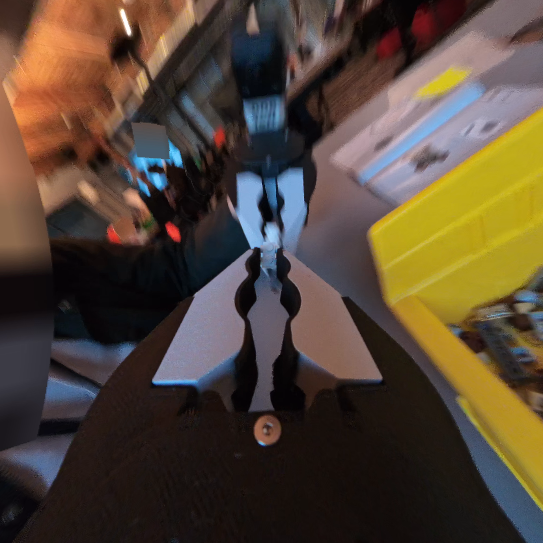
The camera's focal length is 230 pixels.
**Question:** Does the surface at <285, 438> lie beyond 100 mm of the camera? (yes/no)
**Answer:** no

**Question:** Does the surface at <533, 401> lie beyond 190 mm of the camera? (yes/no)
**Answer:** no

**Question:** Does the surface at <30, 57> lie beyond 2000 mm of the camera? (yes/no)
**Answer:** yes

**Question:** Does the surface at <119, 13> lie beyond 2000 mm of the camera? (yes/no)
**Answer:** yes

